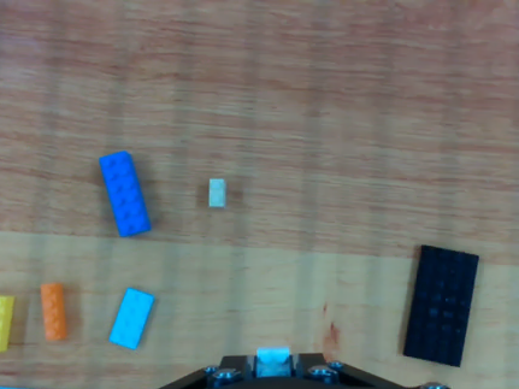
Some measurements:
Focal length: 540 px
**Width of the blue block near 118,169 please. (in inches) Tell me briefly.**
Edge to edge, the blue block near 118,169 spans 0.7 in.

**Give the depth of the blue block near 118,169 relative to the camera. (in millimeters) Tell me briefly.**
The blue block near 118,169 is at a depth of 317 mm.

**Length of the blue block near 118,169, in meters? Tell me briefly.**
Judging from the image, the blue block near 118,169 is about 0.048 m long.

